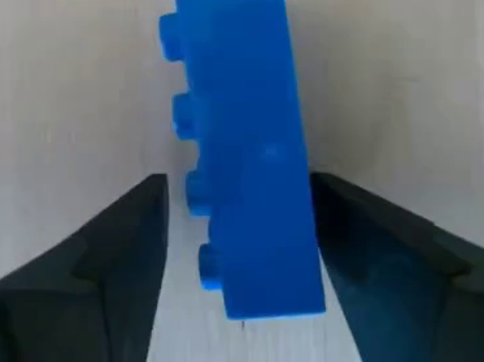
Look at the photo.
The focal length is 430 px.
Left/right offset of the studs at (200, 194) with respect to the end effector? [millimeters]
Left: 11 millimeters.
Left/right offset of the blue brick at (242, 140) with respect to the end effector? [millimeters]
Left: 3 millimeters.
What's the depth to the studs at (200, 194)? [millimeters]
77 millimeters.
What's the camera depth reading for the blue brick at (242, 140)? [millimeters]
75 millimeters.
